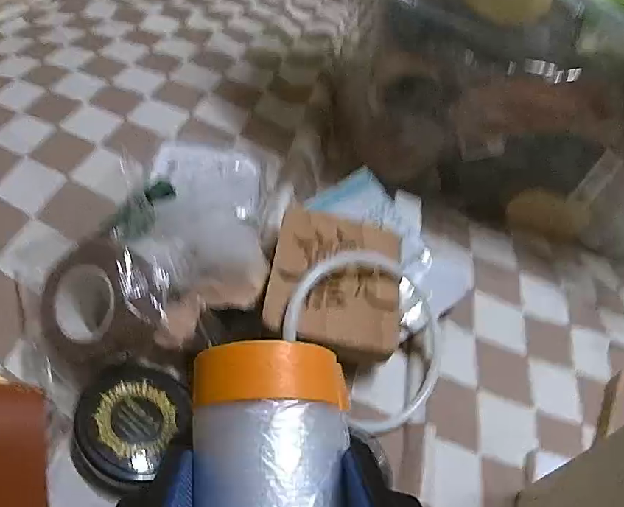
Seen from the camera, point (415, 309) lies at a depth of 9.0 inches.
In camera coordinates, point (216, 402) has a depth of 4.2 inches.
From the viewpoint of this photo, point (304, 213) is 9.4 inches away.
